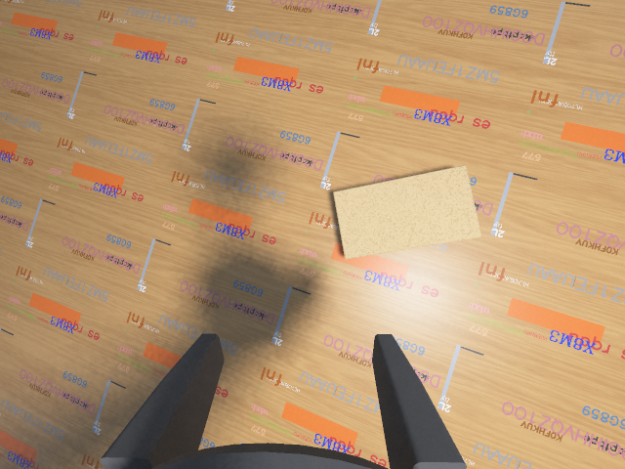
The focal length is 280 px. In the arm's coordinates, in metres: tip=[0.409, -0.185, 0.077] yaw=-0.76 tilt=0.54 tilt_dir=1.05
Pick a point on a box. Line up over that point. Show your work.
Box: at (407, 213)
Going straight down, the gripper lands at: (333, 292)
Error right in the picture ~ 0.069 m
Error up in the picture ~ 0.074 m
Picture right, in the arm's axes = (cos(yaw), sin(yaw)) = (cos(-0.76), sin(-0.76)) = (0.725, -0.689)
Picture up, in the arm's axes = (-sin(yaw), cos(yaw)) = (0.689, 0.725)
Move = error right * picture right + error up * picture up = 0.069 * (0.725, -0.689) + 0.074 * (0.689, 0.725) = (0.101, 0.006) m
Target = tip + move = (0.409, -0.185) + (0.101, 0.006) = (0.510, -0.179) m
Length of the move = sqrt(0.101**2 + 0.006**2) = 0.101 m
Lined up already (within 0.02 m)? 0.101 >= 0.02, so no
